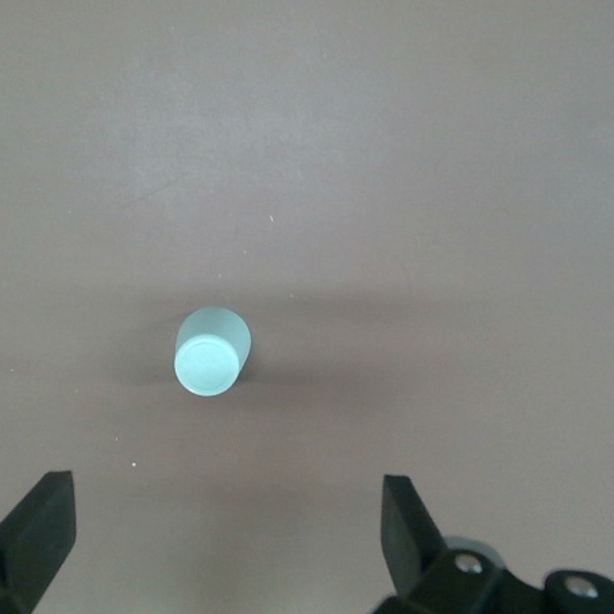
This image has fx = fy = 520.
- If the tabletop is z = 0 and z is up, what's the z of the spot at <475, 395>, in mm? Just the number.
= 0
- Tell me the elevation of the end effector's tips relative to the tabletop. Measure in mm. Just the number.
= 371
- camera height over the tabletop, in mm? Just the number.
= 521
